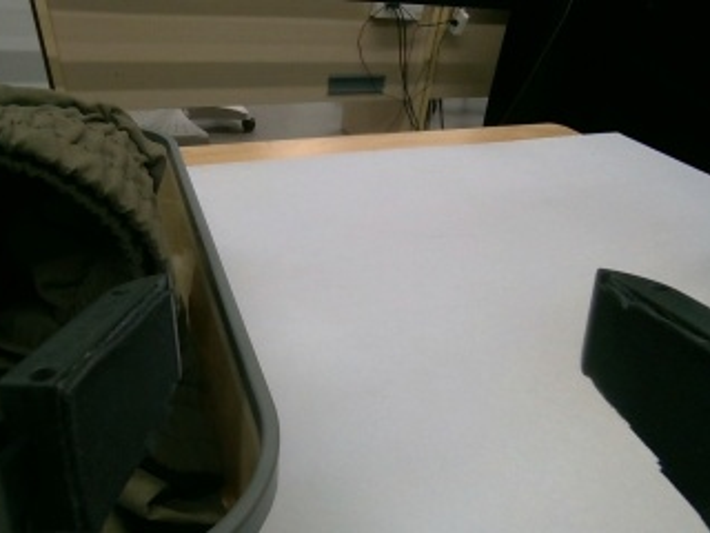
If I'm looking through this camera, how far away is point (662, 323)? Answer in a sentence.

It's 7.9 cm away.

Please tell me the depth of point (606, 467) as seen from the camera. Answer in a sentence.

It's about 24.4 cm away.

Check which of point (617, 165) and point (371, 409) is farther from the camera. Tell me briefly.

Point (617, 165).

